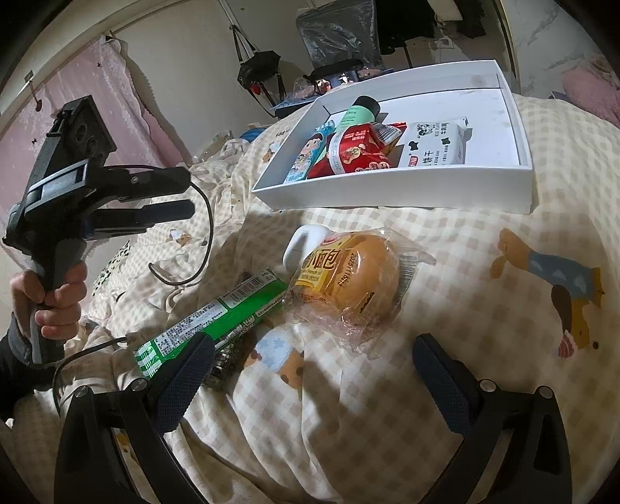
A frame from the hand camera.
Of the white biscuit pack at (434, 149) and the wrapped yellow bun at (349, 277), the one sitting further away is the white biscuit pack.
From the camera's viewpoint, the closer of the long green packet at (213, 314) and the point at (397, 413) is the point at (397, 413).
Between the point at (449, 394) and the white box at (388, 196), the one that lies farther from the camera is the white box at (388, 196).
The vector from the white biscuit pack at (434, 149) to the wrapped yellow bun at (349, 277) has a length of 12cm.
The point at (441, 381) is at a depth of 7cm.
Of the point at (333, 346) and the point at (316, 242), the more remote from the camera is the point at (316, 242).
